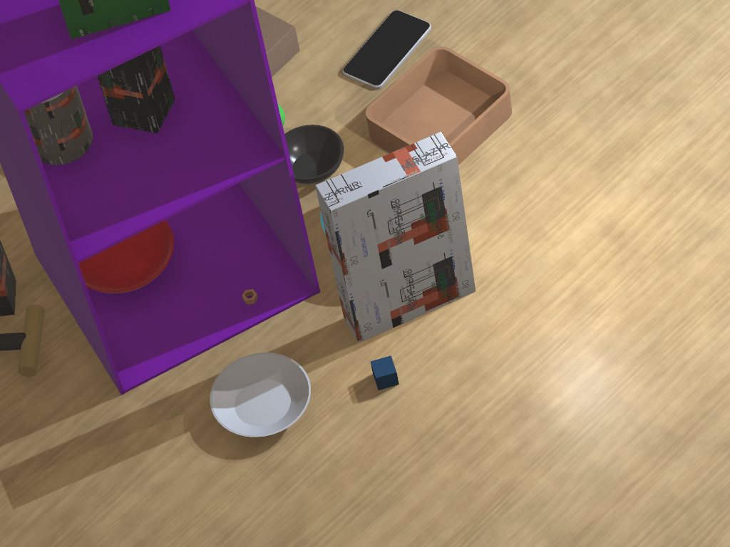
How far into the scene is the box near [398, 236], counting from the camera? The box near [398, 236] sits about 10.2 feet away.
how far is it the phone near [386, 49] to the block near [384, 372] I get 2.1 feet.
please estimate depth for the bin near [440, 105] The bin near [440, 105] sits about 11.5 feet away.
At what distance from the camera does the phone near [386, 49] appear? Approximately 11.8 feet.
